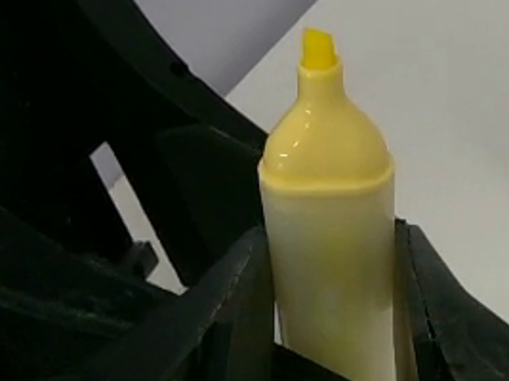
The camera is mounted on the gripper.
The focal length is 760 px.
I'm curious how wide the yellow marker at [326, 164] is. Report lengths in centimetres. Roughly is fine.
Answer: 2 centimetres
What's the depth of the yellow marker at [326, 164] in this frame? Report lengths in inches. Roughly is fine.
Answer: 5 inches
